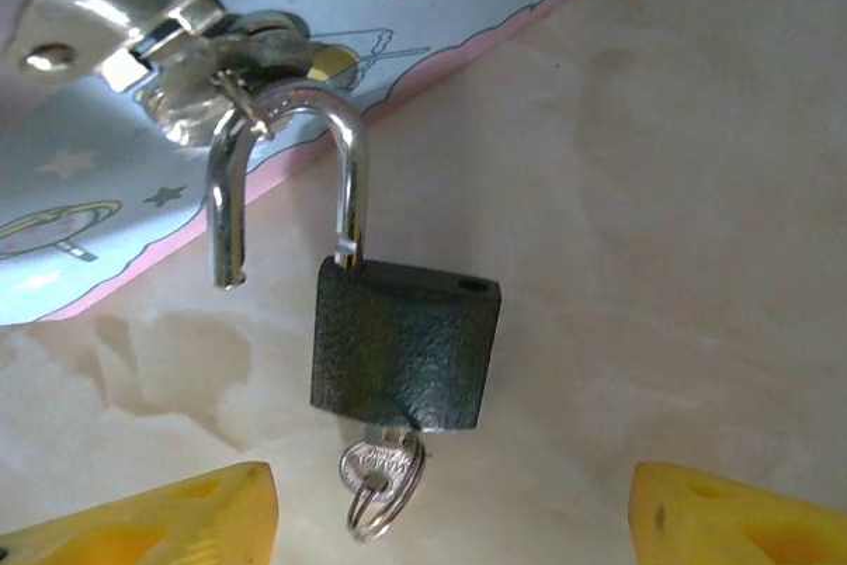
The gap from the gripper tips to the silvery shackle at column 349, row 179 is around 55mm.
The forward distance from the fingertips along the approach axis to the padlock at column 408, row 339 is 12mm.
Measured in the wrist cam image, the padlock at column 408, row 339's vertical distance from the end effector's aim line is 23mm up.
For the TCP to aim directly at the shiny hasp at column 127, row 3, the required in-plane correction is 32mm to the left and 74mm up.
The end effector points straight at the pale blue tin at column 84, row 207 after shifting 57mm to the left and 46mm up.
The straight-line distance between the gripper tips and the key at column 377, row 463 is 20mm.
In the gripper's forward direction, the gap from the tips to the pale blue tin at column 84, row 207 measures 14mm.
